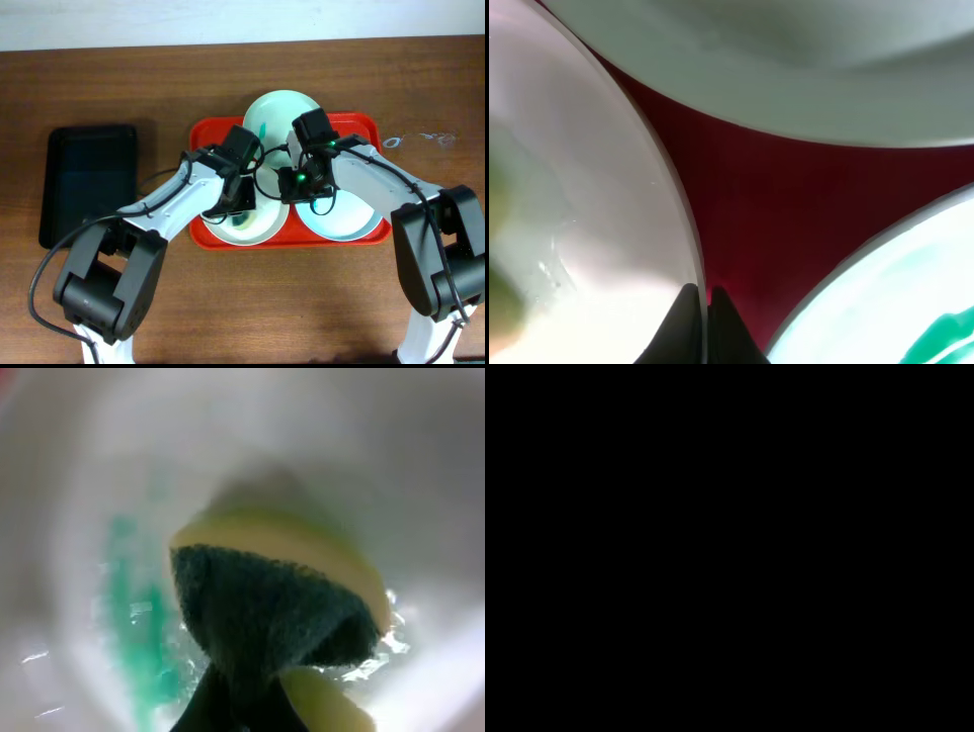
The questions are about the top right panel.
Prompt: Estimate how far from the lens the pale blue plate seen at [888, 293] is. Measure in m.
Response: Its depth is about 0.088 m.

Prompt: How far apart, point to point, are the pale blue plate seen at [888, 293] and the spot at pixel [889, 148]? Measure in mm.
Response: About 37 mm apart.

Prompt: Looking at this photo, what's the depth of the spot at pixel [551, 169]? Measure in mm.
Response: That's 107 mm.

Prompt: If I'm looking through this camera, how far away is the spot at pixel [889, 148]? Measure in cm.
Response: 8.0 cm, roughly.

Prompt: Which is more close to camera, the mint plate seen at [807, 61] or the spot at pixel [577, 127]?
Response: That would be the mint plate seen at [807, 61].

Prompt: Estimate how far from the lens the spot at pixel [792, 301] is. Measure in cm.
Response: Around 9.7 cm.

